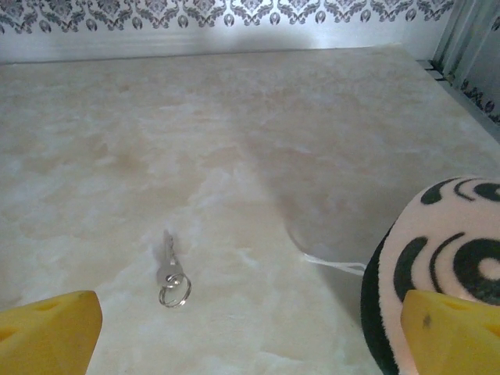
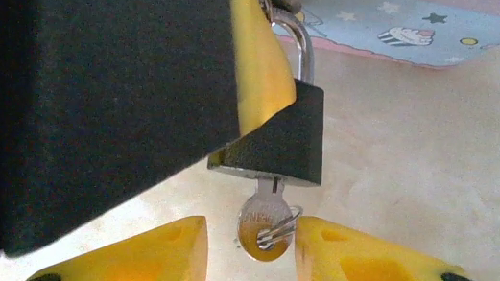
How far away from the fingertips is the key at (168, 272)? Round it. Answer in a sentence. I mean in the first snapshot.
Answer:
The distance separating the key at (168, 272) from the fingertips is 12 cm.
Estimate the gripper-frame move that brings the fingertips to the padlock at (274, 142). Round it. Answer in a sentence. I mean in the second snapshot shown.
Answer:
In the tool frame, the padlock at (274, 142) is offset from the fingertips by 1 cm right, 2 cm up and 1 cm forward.
